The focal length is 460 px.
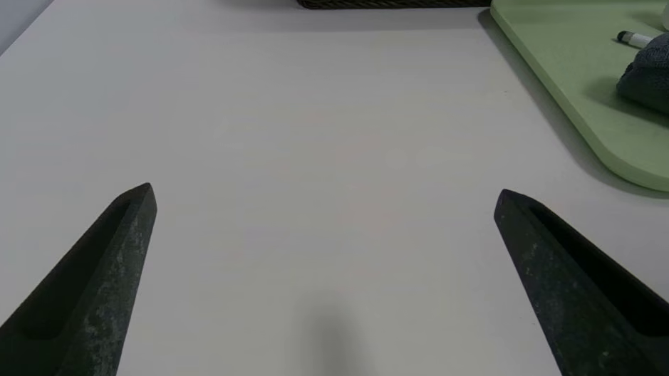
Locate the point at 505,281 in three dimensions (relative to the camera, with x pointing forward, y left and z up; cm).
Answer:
(21.7, -7.8, -4.3)

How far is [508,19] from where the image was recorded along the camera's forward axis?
1.412ft

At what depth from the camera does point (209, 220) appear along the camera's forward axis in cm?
23.7

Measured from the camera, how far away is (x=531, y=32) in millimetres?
412

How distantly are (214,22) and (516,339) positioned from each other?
0.37 m

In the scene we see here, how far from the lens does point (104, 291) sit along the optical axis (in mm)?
83

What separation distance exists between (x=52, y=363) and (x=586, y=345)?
92 millimetres

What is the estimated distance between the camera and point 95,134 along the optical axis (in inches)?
11.45

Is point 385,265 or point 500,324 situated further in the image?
point 385,265

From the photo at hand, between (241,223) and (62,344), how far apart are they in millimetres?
169

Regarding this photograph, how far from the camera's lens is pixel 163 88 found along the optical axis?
13.17 inches

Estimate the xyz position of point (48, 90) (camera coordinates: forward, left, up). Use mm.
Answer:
(328, 215, 74)

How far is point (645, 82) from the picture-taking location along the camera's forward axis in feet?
1.02

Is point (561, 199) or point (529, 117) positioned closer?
point (561, 199)

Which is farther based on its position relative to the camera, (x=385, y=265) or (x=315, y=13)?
(x=315, y=13)

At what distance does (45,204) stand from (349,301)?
177 mm

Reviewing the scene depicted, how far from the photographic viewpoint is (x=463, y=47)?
39.6 centimetres

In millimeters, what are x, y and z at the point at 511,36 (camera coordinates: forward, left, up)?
(392, -141, 122)

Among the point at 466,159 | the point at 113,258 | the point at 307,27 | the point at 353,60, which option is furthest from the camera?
the point at 307,27

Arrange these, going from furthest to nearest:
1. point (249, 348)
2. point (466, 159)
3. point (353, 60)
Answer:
point (353, 60), point (466, 159), point (249, 348)

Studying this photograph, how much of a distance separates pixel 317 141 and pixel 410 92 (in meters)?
0.09

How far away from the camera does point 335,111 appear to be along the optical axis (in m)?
0.32

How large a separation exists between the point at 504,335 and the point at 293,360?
0.09 m
